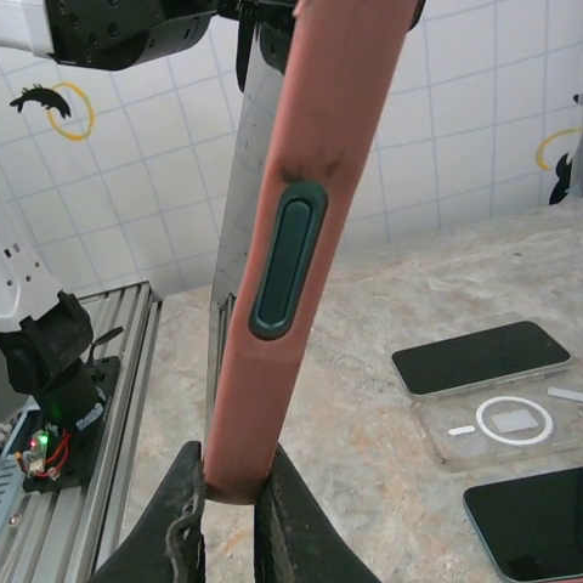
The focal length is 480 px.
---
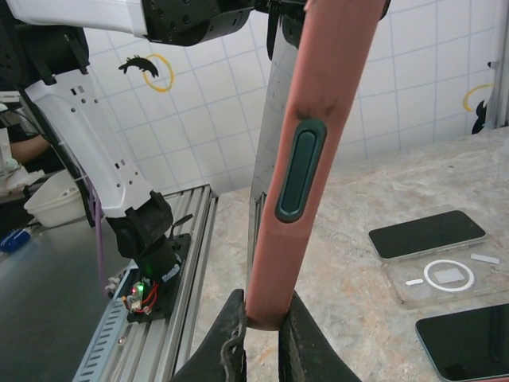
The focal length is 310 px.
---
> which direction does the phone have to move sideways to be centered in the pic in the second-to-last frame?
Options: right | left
left
